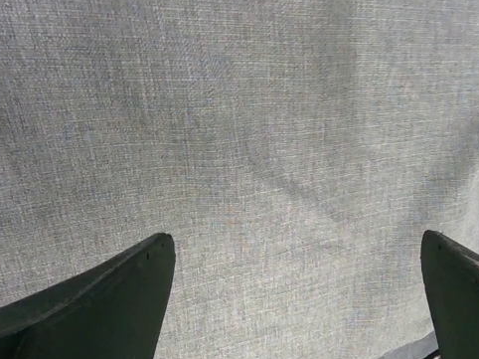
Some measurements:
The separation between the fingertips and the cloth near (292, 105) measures 0.071 m.
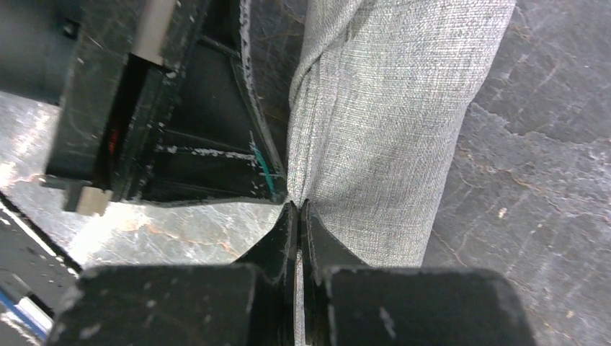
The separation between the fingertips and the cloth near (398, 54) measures 0.087 m.
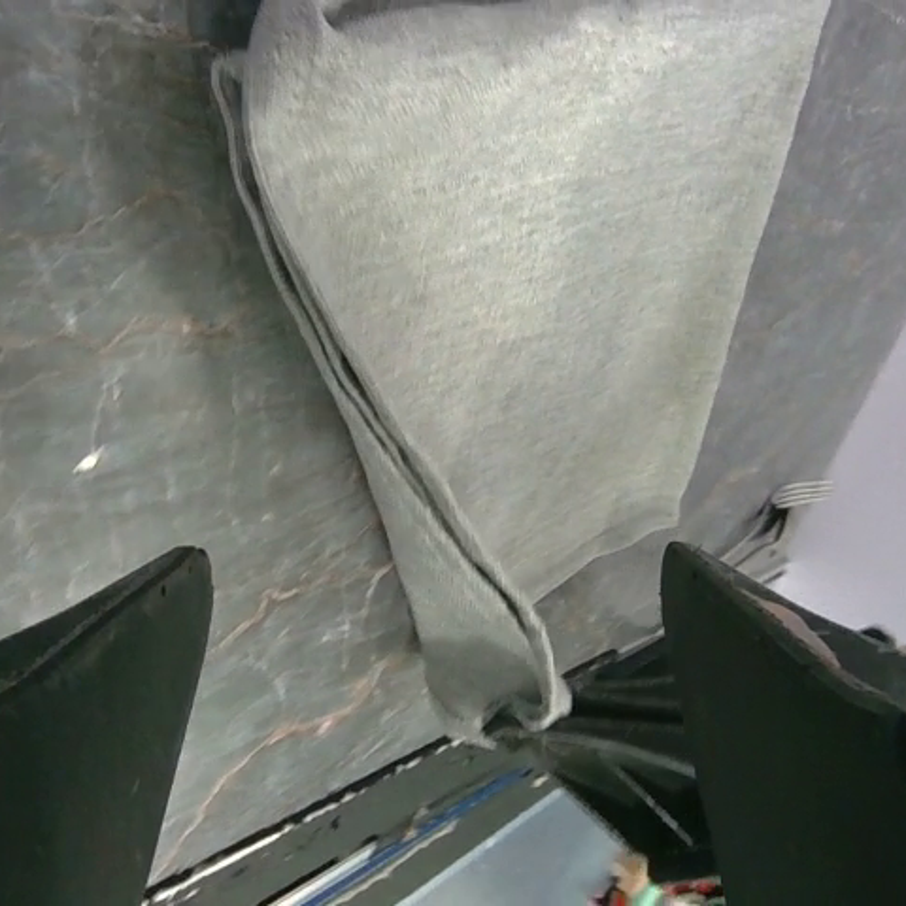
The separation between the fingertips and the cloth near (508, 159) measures 0.114 m.
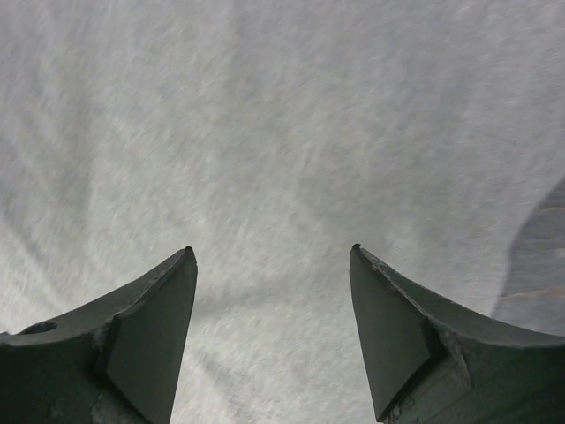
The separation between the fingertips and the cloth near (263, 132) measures 0.083 m.
